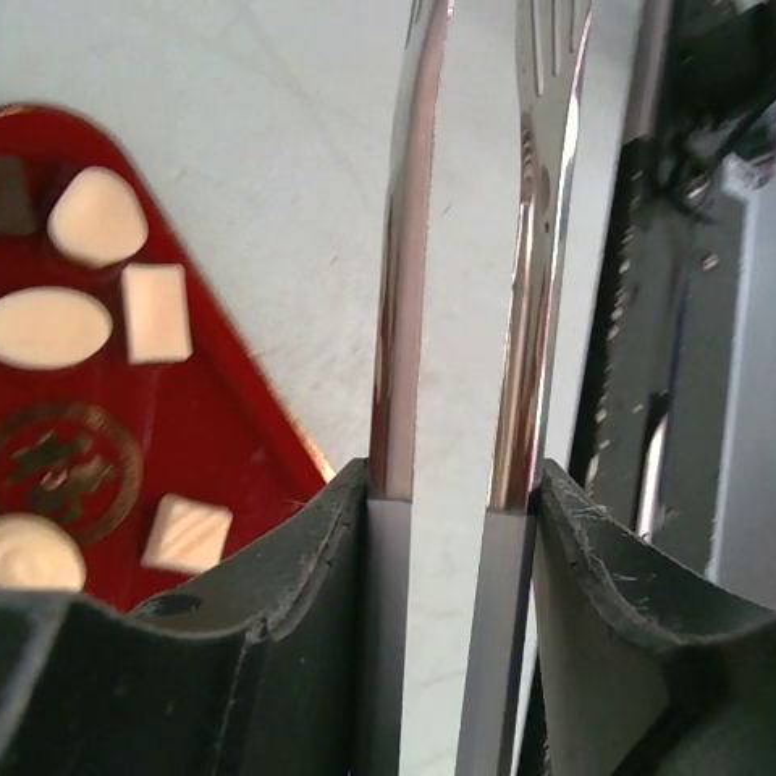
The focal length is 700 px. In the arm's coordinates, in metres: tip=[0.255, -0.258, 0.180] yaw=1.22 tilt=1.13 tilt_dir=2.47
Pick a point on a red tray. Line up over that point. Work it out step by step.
Red tray: pixel (189, 429)
Where the gripper would land: (228, 483)
Error right in the picture ≈ -0.016 m
Error up in the picture ≈ 0.022 m
Picture right, in the arm's axes = (cos(yaw), sin(yaw)) = (cos(1.22), sin(1.22)) = (0.344, 0.939)
Picture up, in the arm's axes = (-sin(yaw), cos(yaw)) = (-0.939, 0.344)
Move = error right × picture right + error up × picture up = -0.016 × (0.344, 0.939) + 0.022 × (-0.939, 0.344) = (-0.026, -0.007) m
Goal = tip + move = (0.255, -0.258) + (-0.026, -0.007) = (0.229, -0.265) m
Distance to move = √((-0.026)² + (-0.007)²) = 0.027 m
Lined up to begin with (within 0.02 m)? 0.027 ≥ 0.02, so no
